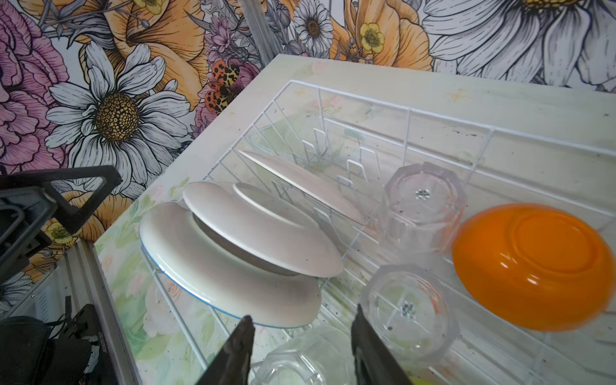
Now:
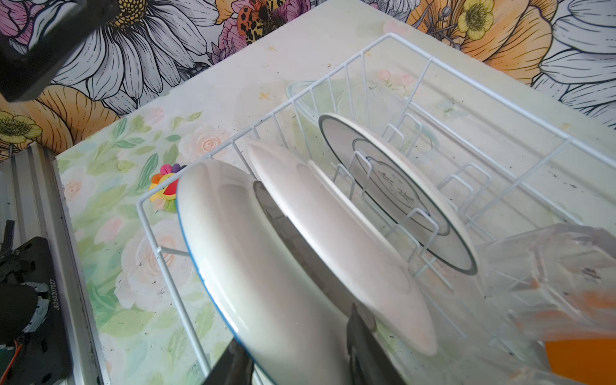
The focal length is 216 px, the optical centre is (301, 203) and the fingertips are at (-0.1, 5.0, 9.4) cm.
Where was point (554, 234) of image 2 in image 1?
[400, 175]
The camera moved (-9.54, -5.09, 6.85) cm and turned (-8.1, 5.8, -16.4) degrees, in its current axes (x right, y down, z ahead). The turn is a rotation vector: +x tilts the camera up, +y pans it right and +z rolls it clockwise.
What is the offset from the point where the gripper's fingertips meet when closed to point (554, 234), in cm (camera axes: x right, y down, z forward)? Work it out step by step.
In image 1: (400, 175)
Lens distortion: small
Corrected for the turn = (400, 175) rotated by (8.1, -5.8, 16.4) degrees = (384, 171)
Disparity in x = 384 − 554 = -170 px
Pixels from centre = 384 − 301 = 83 px
Depth = (focal length × move right − pixels from centre × move ahead) / disparity = (216 × (-9.54) − 83 × 6.85) / (-170) = (-2060.64 − 568.55) / (-170) = -2629.19 / (-170) = 15.5 cm
Right of the camera ≈ 18.2 cm
Down from the camera ≈ 2.0 cm
Offset = (right, down, depth) − fingertips = (18.2, 2.0, 15.5) − (-0.1, 5.0, 9.4) = (18.3, -3.0, 6.1) cm
Between the fingers? no
